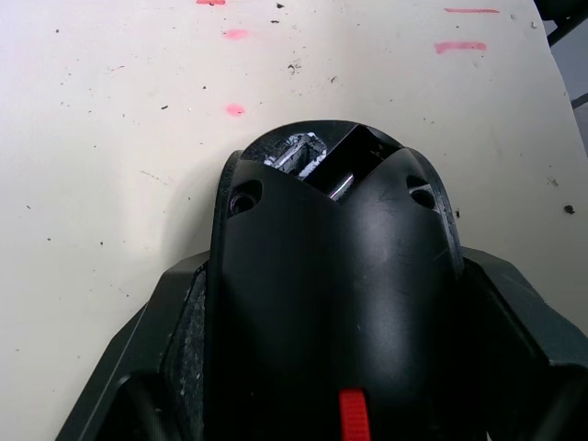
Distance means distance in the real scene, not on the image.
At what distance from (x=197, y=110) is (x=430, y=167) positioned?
0.080m

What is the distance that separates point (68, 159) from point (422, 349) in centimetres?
11.9

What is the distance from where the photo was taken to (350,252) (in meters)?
0.080

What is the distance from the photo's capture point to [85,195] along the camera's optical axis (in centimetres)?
11.2

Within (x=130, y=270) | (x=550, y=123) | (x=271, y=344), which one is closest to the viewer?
(x=271, y=344)

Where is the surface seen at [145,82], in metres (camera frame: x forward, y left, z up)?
(0.129, 0.053, 0.050)

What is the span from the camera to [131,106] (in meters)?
0.125

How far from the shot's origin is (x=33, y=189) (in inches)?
4.44

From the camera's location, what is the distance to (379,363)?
2.78 inches

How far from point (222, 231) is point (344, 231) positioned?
2.8cm

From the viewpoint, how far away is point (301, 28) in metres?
0.142

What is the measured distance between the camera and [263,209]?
0.085 m

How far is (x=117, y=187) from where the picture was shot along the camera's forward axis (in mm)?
114

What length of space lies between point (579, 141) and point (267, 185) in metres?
0.114

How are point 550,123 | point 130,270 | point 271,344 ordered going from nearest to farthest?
1. point 271,344
2. point 130,270
3. point 550,123

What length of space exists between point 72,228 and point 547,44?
7.33 inches

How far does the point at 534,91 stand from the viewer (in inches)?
5.28

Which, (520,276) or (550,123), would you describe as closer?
(520,276)

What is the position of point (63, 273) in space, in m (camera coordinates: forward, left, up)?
(0.103, 0.066, -0.015)

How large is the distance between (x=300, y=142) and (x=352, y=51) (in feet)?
0.211

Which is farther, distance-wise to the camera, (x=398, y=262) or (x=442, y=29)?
(x=442, y=29)

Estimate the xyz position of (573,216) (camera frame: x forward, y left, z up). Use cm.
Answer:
(11.5, -9.1, 0.2)

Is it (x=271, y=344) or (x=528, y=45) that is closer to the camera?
(x=271, y=344)
